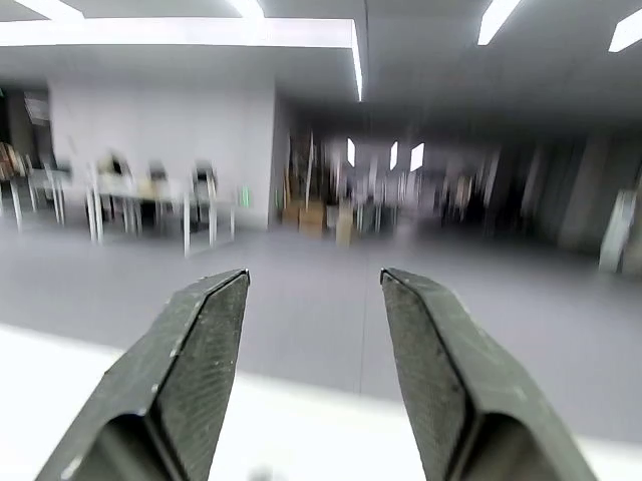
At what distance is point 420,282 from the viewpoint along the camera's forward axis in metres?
0.083

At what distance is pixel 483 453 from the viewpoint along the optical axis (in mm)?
56

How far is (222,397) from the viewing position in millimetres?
74

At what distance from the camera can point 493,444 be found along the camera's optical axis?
55 mm

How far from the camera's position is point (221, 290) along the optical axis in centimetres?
7.9

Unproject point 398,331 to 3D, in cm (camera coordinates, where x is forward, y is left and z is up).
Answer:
(8.0, -2.2, -1.9)

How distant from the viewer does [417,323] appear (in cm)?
7.0

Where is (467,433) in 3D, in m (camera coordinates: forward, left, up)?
(0.056, -0.028, -0.032)

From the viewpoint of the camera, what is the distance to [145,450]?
0.197ft

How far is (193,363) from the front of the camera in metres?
0.063

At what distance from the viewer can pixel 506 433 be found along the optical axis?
5.4cm

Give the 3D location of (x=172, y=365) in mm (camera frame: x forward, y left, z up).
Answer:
(59, 28, -20)
